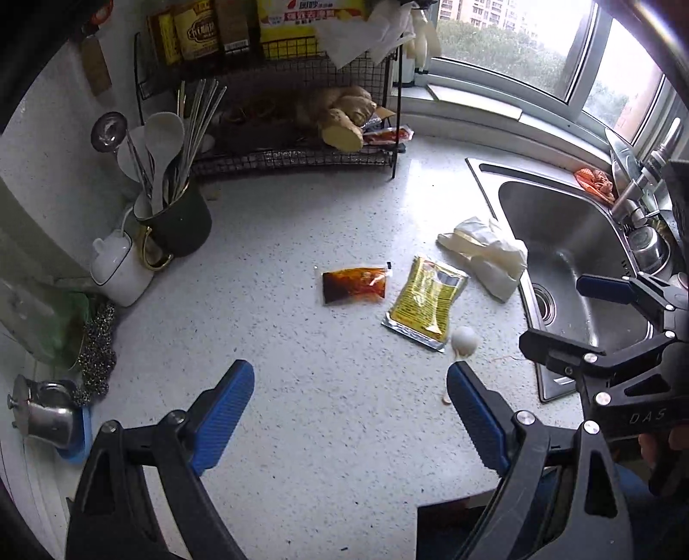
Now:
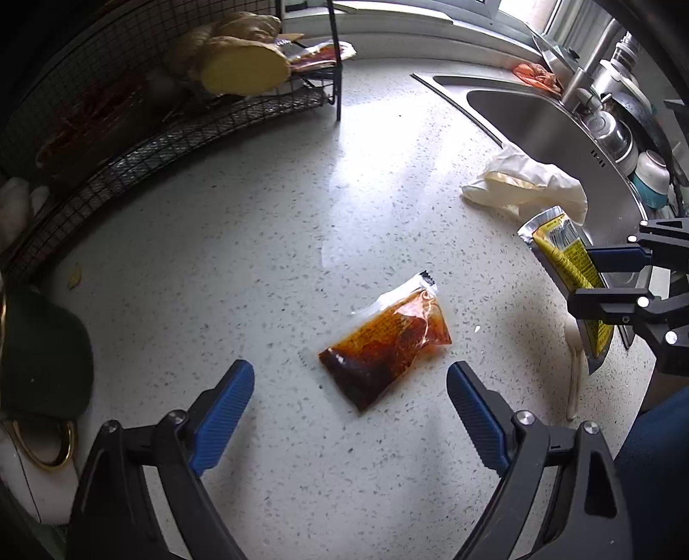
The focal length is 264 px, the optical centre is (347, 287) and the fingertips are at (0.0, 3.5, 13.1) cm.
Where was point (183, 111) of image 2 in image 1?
[310, 141]
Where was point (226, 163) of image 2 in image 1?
[322, 179]
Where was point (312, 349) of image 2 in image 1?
[318, 270]
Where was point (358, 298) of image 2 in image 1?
[349, 260]
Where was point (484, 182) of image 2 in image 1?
[451, 235]
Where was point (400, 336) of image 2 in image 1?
[359, 280]
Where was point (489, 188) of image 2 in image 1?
[453, 238]
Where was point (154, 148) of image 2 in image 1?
[288, 155]
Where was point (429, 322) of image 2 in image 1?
[377, 281]
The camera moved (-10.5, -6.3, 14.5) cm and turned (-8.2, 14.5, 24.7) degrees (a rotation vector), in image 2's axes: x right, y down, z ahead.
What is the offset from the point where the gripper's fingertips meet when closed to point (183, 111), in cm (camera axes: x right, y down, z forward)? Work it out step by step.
Match in image 1: (310, 141)
Lens distortion: too large to triangulate
Estimated depth: about 16.1 cm
Right of the camera: about -14.6 cm
Down from the camera: about -15.6 cm
From the fingertips = (right, down, depth) - fingertips = (-14.6, -15.6, 16.1) - (0.0, 3.5, 13.1) = (-14.6, -19.1, 3.0) cm
Is that point where the fingertips would close? no
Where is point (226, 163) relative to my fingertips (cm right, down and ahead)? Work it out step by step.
Match in image 1: (322, 179)
Lens distortion: too large to triangulate
Estimated depth: about 18.7 cm
Right of the camera: about -10.2 cm
Down from the camera: about -10.4 cm
From the fingertips = (right, down, depth) - fingertips = (-10.2, -10.4, 18.7) - (0.0, 3.5, 13.1) = (-10.2, -13.9, 5.6) cm
Is that point where the fingertips would close? no
